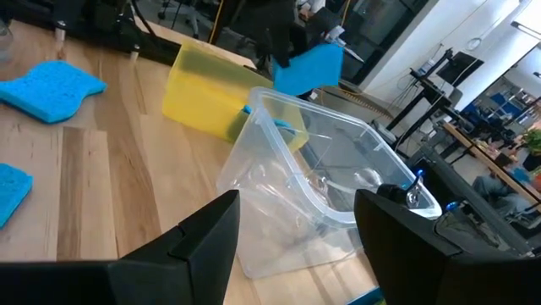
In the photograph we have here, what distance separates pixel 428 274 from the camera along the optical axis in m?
0.06

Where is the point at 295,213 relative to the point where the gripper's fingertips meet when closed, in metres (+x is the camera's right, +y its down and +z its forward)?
(0.008, 0.040, 0.155)

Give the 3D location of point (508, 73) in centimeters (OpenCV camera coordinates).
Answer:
(312.2, -106.7, 365.1)

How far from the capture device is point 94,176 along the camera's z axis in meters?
0.29

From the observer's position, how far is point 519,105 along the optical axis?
3282 mm

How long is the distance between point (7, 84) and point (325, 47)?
0.38 meters

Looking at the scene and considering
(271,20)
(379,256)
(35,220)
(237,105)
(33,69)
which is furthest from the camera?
(237,105)

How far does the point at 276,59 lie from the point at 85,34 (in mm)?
320

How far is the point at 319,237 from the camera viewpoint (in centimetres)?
27.0

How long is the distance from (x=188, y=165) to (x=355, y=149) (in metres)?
0.26

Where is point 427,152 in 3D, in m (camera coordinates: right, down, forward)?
(1.497, 0.000, 2.702)

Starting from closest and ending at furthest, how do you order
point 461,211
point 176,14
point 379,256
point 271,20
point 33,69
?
point 379,256 < point 271,20 < point 33,69 < point 461,211 < point 176,14

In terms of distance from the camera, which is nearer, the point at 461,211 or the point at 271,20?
the point at 271,20

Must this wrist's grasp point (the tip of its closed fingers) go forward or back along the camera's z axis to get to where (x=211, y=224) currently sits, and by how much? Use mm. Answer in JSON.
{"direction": "back", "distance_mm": 35}

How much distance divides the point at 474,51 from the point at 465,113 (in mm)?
1248

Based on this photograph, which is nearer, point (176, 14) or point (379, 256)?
point (379, 256)

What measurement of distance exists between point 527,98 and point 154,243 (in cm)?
452.3

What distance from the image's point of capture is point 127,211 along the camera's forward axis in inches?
11.26

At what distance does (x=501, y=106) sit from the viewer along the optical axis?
11.414 ft

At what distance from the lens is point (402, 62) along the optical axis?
428.8 cm

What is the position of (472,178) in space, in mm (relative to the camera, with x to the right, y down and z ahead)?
(1961, 253, 2710)

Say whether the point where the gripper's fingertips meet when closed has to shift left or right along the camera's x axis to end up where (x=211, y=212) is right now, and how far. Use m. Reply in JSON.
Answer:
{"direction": "left", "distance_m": 0.030}

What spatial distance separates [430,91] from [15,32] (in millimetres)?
3724

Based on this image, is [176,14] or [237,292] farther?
[176,14]

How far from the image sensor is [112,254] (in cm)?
25.0

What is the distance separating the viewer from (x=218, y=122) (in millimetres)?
444

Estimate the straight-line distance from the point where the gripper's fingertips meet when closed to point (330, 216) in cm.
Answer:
11.3
